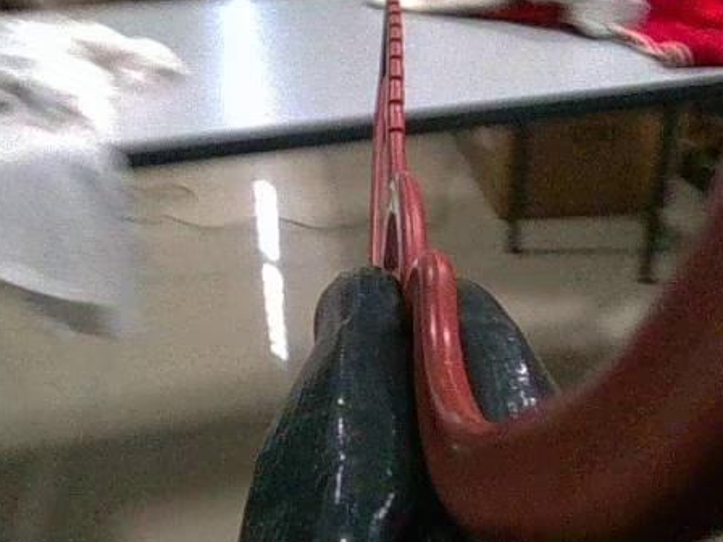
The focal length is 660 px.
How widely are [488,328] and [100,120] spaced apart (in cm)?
51.4

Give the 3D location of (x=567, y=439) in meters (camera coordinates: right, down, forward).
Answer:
(0.019, 0.016, 0.062)

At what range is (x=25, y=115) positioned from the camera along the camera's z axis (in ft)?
1.797

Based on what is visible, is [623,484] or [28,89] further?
[28,89]

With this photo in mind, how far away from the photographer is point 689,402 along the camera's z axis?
0.058m

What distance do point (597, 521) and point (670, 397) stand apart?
1.3 centimetres

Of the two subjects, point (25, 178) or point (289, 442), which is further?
point (25, 178)

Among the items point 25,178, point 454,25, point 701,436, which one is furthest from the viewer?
point 454,25

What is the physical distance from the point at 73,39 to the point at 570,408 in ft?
2.342

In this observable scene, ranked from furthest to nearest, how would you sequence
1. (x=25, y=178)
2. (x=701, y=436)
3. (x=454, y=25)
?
1. (x=454, y=25)
2. (x=25, y=178)
3. (x=701, y=436)

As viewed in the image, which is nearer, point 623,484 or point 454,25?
point 623,484

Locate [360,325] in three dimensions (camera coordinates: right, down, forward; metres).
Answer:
(0.000, 0.006, 0.075)

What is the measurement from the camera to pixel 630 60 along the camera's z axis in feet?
2.170

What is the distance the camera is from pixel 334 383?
0.218 feet

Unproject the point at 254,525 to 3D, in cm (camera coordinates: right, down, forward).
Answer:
(-1.0, 2.3, 6.1)

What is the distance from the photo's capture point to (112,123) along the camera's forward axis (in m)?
0.572

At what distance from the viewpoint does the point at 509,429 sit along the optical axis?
6.5 centimetres

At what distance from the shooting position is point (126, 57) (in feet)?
2.181

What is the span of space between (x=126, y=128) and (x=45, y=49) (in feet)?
0.482

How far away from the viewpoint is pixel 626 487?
59 mm

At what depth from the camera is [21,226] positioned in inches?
18.75

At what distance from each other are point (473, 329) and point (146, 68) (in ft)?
2.184

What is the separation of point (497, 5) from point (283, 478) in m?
0.847
